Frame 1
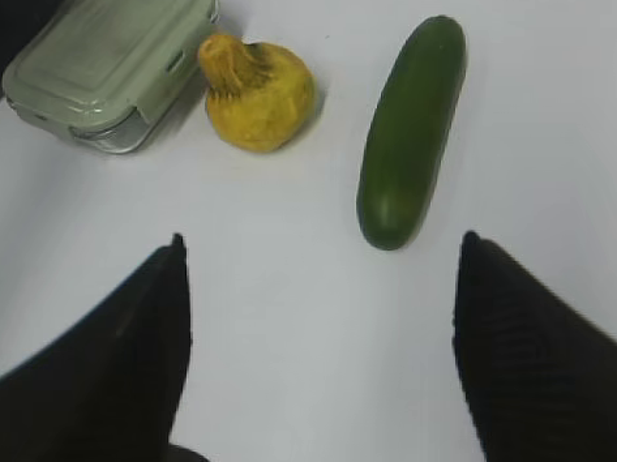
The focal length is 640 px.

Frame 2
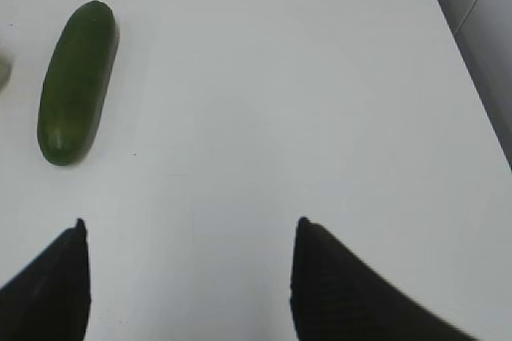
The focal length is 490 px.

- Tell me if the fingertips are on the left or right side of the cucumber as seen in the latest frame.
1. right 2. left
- 1
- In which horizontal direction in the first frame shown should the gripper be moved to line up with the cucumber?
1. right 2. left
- 1
